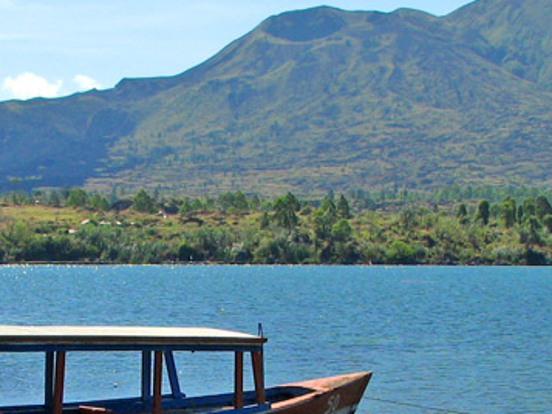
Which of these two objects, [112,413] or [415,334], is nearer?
[112,413]

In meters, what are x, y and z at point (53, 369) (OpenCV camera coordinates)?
(-4.72, 3.46, 29.48)

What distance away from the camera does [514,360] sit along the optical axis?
2174 inches

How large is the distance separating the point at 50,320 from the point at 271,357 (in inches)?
1064

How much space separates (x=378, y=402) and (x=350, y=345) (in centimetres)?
2040

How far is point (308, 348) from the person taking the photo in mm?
60034

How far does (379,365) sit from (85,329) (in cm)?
2600

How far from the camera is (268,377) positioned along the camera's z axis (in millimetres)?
47509

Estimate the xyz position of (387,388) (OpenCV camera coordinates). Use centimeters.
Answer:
(354, 581, 4498)

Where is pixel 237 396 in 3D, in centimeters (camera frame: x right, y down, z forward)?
(-84, 408, 3014)

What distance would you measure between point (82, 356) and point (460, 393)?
17.3 meters

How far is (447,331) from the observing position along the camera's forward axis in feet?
233

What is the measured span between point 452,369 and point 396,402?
9.90 metres

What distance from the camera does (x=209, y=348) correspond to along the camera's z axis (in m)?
29.6

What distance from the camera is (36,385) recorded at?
4453 cm

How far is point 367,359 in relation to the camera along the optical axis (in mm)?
54907

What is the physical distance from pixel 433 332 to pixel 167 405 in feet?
133

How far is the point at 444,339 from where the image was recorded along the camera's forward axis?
65807 millimetres

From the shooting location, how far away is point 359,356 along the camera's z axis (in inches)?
2218
